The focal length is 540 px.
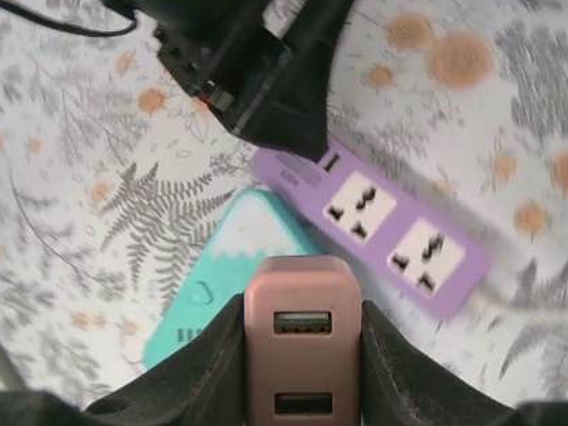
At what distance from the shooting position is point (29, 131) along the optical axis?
1.489 feet

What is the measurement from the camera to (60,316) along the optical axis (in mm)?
401

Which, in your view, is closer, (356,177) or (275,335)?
(275,335)

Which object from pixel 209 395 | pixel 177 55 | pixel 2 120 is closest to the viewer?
pixel 209 395

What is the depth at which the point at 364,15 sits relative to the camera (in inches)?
15.18

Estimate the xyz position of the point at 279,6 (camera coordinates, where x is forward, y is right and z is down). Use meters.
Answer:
(0.408, -0.002, -0.154)

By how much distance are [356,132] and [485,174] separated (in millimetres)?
90

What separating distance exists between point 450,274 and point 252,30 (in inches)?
6.51

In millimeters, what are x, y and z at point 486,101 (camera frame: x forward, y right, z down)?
(343, 131, -72)

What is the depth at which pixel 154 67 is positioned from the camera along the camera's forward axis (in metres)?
0.430

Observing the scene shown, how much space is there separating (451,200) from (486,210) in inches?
0.88

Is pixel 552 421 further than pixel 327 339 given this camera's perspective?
No

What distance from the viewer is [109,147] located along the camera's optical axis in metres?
0.425

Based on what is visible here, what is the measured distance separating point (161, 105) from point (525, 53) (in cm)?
26.2

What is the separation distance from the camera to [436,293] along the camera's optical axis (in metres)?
0.294

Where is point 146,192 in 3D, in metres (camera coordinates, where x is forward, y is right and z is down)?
(0.404, -0.101, -0.015)

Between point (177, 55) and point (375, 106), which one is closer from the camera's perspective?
point (177, 55)

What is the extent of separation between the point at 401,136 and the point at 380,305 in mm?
112

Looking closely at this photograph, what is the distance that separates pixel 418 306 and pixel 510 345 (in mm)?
57

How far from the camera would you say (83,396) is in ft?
1.241

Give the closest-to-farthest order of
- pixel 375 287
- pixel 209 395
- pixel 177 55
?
1. pixel 209 395
2. pixel 177 55
3. pixel 375 287

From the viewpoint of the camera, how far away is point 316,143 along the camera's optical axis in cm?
32.3

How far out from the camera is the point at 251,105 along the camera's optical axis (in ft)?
0.871
